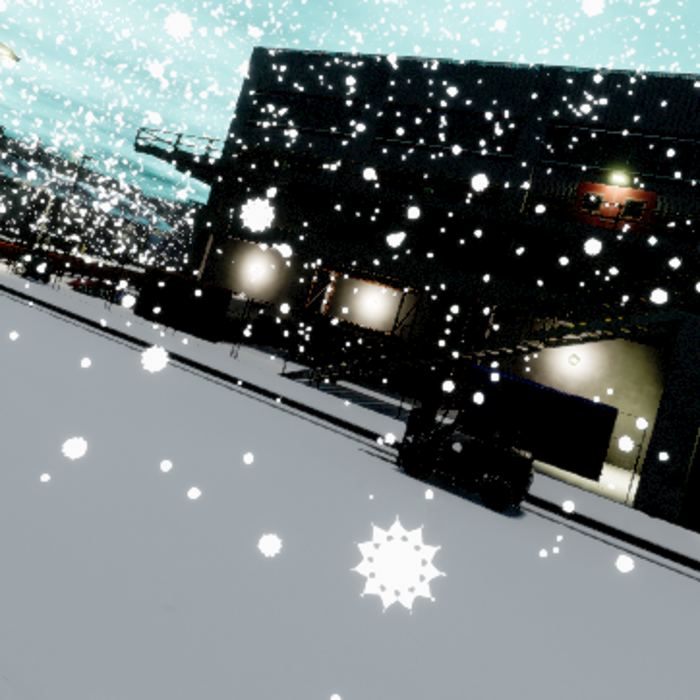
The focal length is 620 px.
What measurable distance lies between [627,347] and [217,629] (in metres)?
21.1

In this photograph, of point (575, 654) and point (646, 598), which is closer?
point (575, 654)

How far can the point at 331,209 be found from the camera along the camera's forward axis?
97.4 feet

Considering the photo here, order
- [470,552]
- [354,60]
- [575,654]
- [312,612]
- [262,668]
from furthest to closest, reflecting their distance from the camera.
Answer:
1. [354,60]
2. [470,552]
3. [575,654]
4. [312,612]
5. [262,668]

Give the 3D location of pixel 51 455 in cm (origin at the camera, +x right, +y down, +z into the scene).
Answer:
(-397, 134, 861)

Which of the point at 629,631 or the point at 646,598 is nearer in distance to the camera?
the point at 629,631

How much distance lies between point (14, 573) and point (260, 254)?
2681 cm

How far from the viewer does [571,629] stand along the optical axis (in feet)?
25.8

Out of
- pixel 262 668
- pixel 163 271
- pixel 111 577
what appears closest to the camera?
pixel 262 668

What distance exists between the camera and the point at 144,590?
19.6ft

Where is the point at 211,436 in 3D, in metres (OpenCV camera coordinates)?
(-2.53, 1.51, 11.80)

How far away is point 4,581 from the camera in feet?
18.2

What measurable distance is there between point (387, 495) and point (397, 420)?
6808 mm

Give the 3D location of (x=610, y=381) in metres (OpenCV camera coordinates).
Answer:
(9.88, 1.07, 23.34)

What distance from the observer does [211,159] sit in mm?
27752

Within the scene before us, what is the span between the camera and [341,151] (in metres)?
29.7

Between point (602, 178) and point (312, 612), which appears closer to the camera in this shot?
point (312, 612)

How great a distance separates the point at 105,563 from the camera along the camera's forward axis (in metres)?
6.26

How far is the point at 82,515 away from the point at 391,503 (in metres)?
5.27

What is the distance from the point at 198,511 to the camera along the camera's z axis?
26.7ft

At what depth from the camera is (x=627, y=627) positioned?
333 inches

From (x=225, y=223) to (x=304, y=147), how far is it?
5.57 meters

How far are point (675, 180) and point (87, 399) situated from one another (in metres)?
21.6
